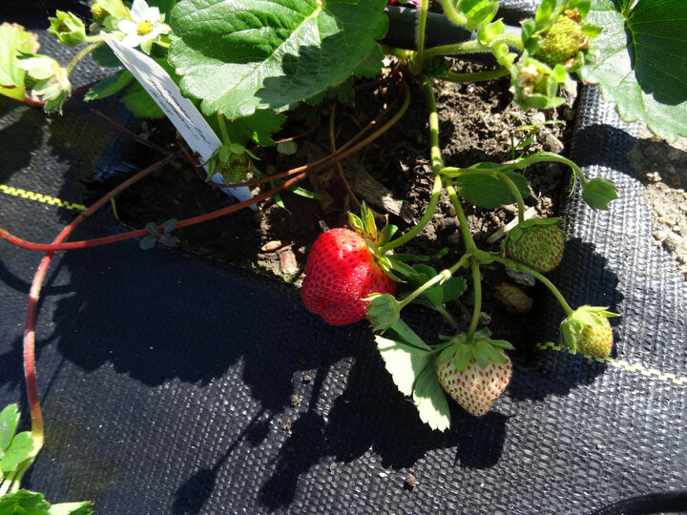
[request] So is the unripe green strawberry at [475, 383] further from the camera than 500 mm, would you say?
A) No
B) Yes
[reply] A)
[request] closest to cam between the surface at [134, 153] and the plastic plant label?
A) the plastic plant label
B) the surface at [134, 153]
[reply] A)
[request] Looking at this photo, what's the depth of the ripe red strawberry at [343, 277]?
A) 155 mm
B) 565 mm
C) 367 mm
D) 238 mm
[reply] D)
